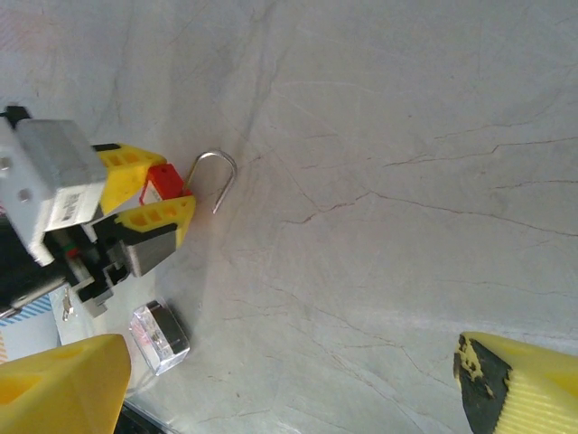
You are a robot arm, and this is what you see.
far object the point at column 281, row 257 vs the point at column 384, row 330	point at column 281, row 257
far object the point at column 25, row 54 vs the point at column 534, row 295	point at column 25, row 54
far object the point at column 247, row 372 vs the point at column 170, row 300	point at column 170, row 300
depth of the point at column 76, row 416 (meters)	0.073
